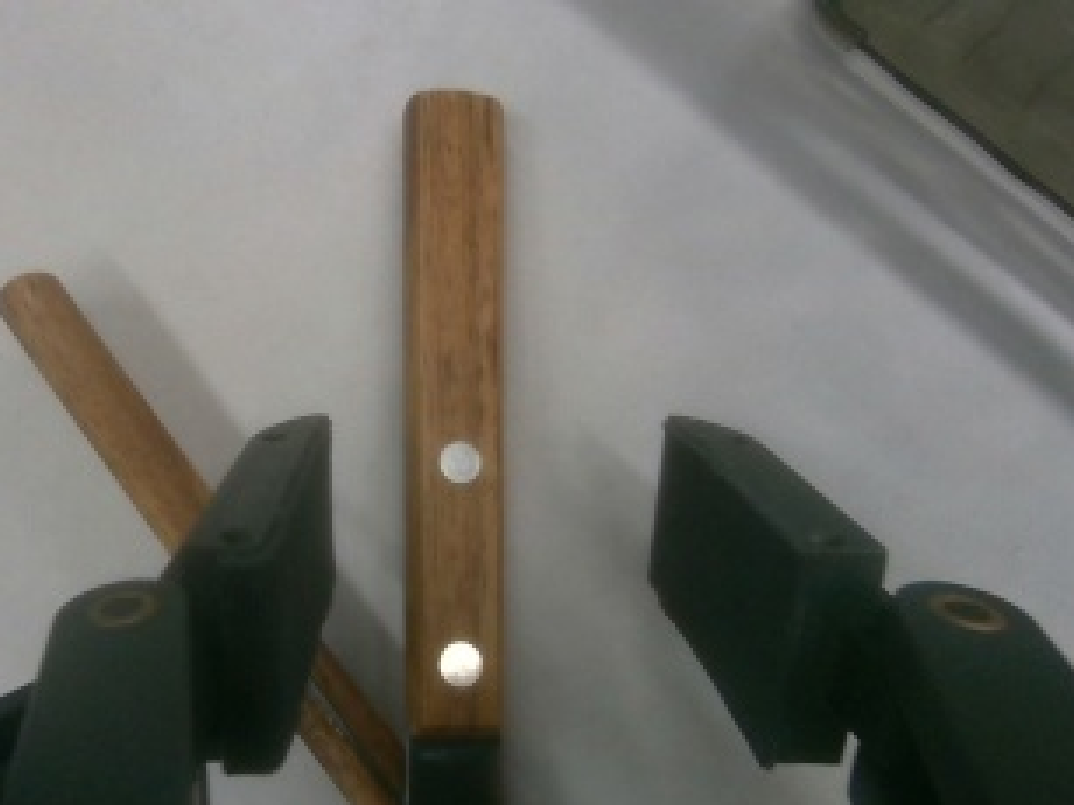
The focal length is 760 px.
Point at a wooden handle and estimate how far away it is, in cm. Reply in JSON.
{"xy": [456, 120], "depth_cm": 11.9}
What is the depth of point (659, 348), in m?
0.123
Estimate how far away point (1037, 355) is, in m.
0.118
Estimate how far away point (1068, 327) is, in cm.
11.8
